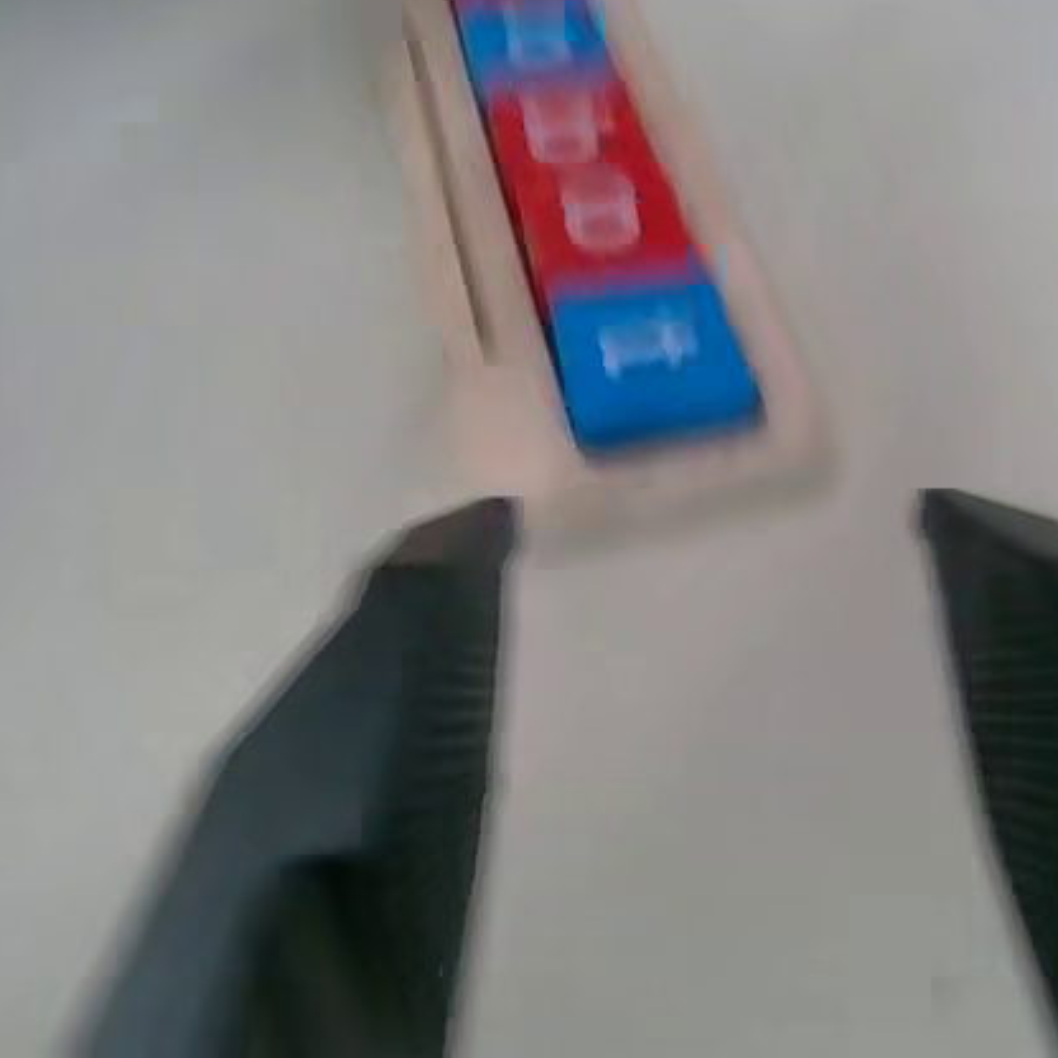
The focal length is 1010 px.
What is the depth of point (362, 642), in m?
0.072
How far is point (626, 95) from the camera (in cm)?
23.0
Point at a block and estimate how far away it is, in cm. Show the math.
Pixel: (649, 357)
Edge pixels: (563, 377), (739, 347)
Span in pixels = sqrt((739 - 563)**2 + (377 - 347)**2) = 179 px
Real span ~ 3.4 cm
Depth = focal length * real span / span in pixels = 1010 * 3.4 / 179 = 19.2 cm
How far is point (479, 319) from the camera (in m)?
0.202
